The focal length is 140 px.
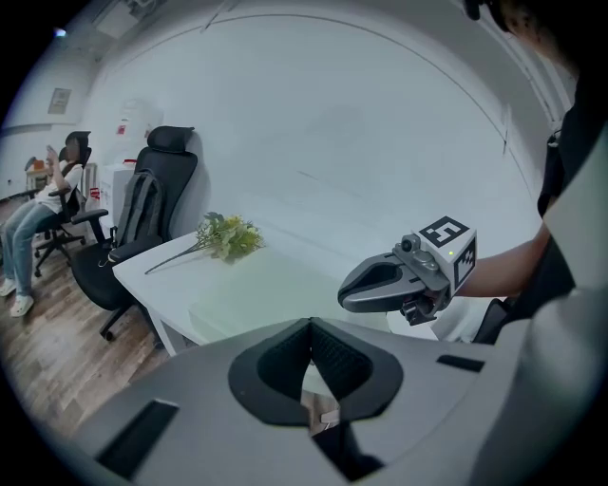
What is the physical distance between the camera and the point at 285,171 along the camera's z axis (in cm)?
63.6

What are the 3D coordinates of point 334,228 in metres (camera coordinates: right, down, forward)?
(0.148, -0.079, 0.706)

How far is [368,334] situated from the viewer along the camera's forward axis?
7.5cm

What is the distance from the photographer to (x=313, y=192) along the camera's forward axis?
0.658 metres

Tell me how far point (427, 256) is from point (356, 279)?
0.103 meters

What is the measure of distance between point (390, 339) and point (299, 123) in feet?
2.594

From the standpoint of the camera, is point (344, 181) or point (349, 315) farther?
point (344, 181)

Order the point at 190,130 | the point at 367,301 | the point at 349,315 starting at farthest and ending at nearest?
1. the point at 190,130
2. the point at 349,315
3. the point at 367,301

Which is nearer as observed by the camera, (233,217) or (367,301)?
(367,301)

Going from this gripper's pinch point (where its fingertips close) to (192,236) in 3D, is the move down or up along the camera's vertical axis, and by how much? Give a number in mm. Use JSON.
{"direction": "up", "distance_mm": 76}

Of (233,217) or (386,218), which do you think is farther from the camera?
(386,218)

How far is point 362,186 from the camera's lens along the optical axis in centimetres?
62.8

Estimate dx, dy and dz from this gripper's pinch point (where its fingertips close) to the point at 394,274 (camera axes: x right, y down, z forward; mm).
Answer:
(120, -9, 75)

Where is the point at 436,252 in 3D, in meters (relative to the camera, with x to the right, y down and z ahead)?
(0.163, 0.011, 0.142)

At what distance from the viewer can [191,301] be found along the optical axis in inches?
8.21

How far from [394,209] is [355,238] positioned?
0.251 metres

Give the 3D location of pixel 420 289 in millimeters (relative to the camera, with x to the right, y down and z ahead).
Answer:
(136, 53, 140)

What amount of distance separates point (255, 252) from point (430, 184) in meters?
0.891

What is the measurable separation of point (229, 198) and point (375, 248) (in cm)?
82.7

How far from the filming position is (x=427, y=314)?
14.0 cm

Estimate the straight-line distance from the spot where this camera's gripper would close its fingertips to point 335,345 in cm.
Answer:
3.9

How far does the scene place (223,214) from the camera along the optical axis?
73.1 centimetres

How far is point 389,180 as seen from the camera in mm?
604

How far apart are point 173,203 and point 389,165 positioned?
1103 millimetres

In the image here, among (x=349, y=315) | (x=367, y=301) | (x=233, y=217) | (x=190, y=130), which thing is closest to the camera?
(x=367, y=301)

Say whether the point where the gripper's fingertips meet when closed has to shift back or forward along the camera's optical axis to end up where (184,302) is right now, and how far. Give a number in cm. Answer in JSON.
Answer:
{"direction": "forward", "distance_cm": 8.9}

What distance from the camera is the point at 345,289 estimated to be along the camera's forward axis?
0.579 ft
